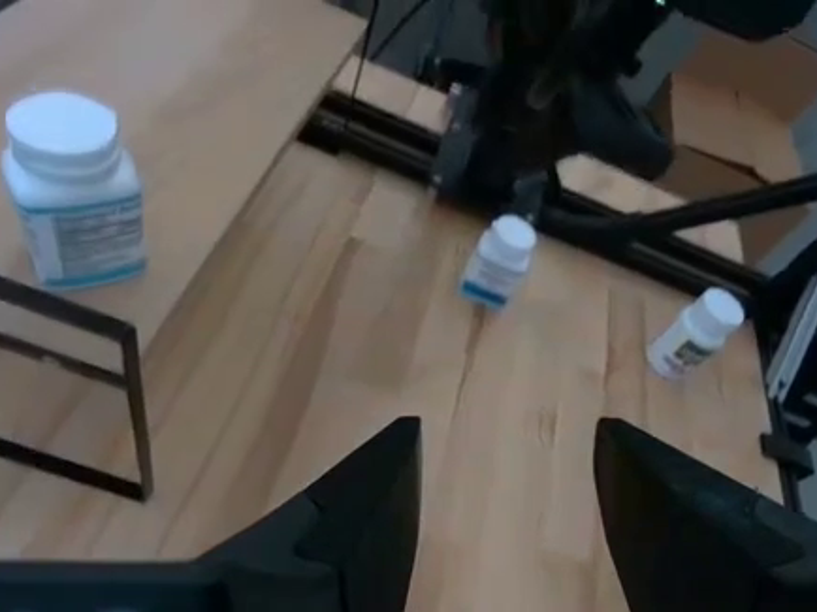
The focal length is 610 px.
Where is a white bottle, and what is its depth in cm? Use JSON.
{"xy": [70, 176], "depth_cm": 24.7}
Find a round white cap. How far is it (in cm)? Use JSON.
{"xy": [714, 313], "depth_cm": 56.1}
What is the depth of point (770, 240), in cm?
226.6
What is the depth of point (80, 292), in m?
0.294
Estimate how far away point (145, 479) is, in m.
0.366
